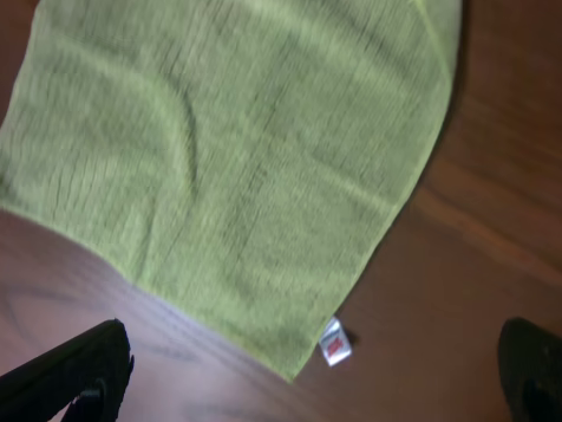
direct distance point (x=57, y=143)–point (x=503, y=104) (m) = 0.324
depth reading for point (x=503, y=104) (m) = 0.234
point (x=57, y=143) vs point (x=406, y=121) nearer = point (x=406, y=121)
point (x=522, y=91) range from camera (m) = 0.230
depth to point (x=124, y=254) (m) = 0.309
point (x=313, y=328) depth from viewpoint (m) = 0.284
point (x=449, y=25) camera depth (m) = 0.234
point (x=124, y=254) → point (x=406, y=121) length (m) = 0.234
